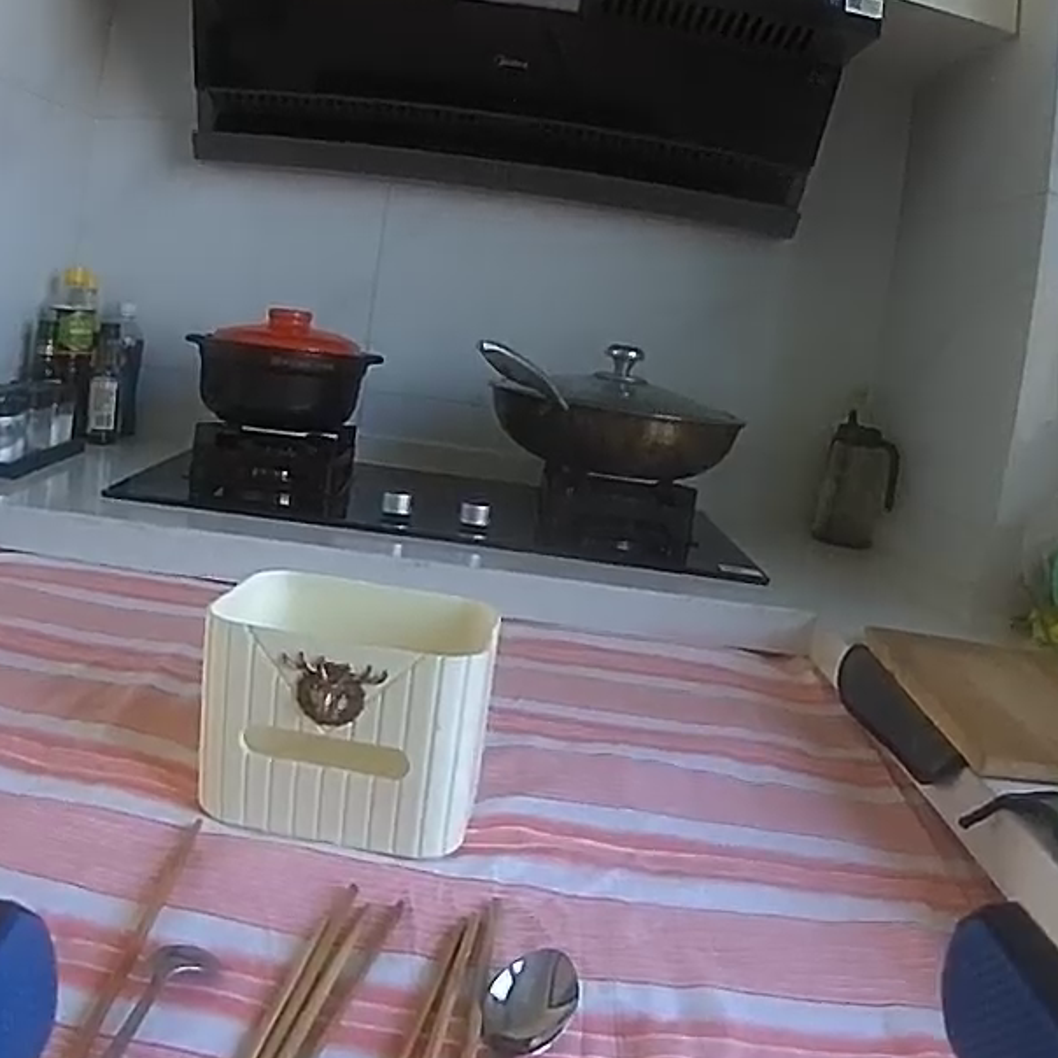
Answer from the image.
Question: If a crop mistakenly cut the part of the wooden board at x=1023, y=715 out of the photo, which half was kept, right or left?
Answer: Left.

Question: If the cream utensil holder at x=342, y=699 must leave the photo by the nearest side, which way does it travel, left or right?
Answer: Left.

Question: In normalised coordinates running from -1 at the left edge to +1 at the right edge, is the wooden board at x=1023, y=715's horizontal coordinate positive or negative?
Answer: Positive.

